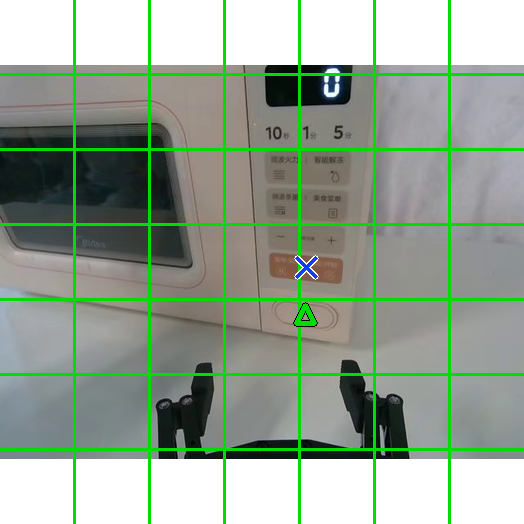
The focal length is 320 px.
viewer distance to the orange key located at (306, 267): 25.6 cm
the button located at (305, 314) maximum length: 5.7 cm
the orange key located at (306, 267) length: 5.8 cm
